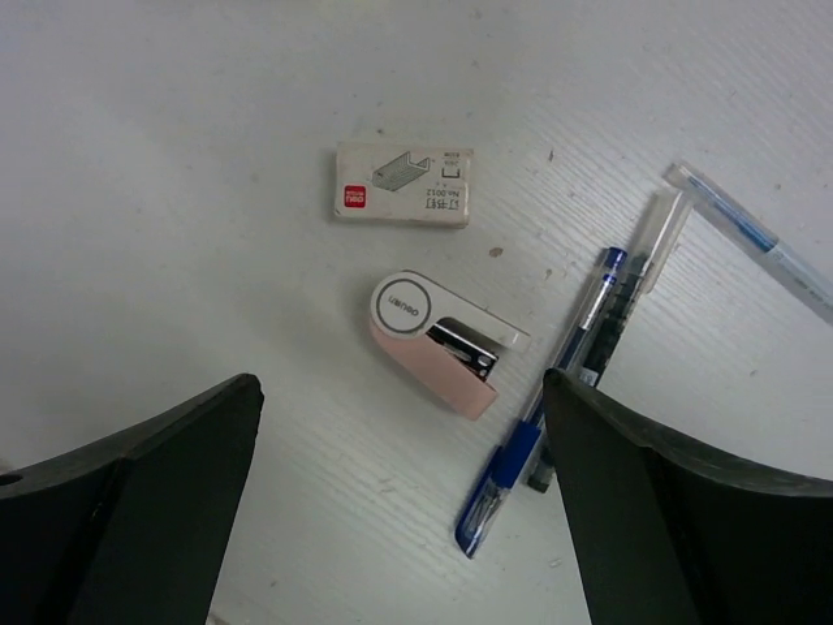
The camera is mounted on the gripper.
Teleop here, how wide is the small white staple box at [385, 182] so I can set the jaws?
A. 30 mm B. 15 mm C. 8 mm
A. 30 mm
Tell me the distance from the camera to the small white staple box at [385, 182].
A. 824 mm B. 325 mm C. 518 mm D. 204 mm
D. 204 mm
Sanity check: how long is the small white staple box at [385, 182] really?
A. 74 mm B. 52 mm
B. 52 mm
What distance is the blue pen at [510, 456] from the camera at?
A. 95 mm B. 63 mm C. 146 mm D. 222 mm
D. 222 mm
